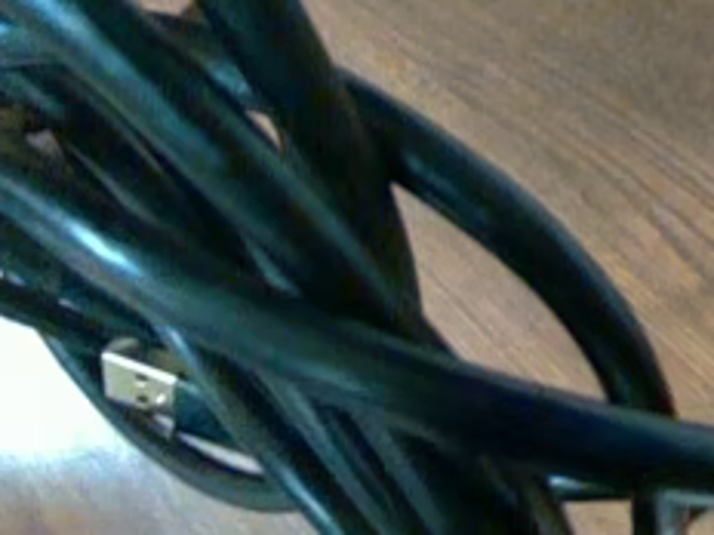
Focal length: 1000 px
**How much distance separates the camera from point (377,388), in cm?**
8.8 centimeters

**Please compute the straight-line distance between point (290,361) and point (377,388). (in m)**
0.008 meters

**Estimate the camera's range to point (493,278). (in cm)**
38.7 centimeters

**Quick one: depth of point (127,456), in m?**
0.428 meters

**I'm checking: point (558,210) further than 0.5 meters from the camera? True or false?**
false

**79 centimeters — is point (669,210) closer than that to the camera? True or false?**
true

